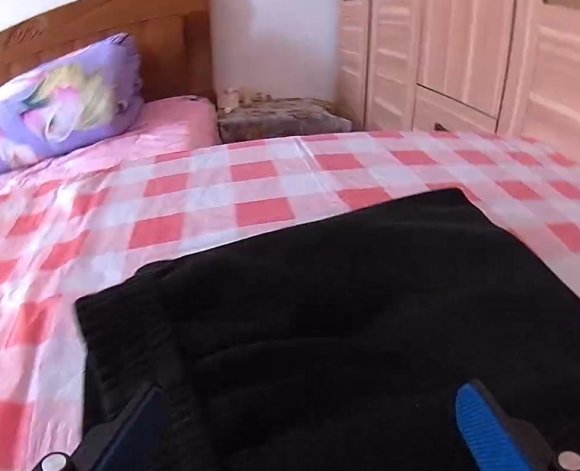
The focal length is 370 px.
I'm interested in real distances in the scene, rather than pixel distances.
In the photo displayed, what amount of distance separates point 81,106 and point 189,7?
0.784 meters

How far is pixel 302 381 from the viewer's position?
151 millimetres

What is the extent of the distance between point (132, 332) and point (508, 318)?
0.668 ft

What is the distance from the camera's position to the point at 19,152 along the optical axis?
980mm

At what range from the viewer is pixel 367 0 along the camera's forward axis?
4.257 ft

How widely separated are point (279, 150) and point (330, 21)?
4.949 feet

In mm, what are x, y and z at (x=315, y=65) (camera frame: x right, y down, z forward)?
(120, -897, 1782)

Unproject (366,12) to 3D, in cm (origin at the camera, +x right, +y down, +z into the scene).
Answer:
(29.9, -96.1, 133.3)

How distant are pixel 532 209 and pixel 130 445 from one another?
478 millimetres

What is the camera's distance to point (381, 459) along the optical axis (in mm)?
118

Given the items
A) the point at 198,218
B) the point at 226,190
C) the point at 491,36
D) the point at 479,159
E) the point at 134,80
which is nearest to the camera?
the point at 198,218

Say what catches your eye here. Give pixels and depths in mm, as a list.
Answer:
- wooden headboard [89,31]: 1322 mm
- wardrobe [554,25]: 517 mm
- low nightstand [279,117]: 1518 mm
- folded purple quilt [59,108]: 969 mm
- ribbed waistband [124,328]: 166 mm
- pink checked bed sheet [17,311]: 281 mm

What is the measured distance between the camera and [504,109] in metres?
0.738

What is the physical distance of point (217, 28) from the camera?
158.4 centimetres

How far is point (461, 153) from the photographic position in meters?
0.543

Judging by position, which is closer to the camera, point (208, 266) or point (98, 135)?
point (208, 266)

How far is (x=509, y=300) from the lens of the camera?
0.191 meters

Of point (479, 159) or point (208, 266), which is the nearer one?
point (208, 266)
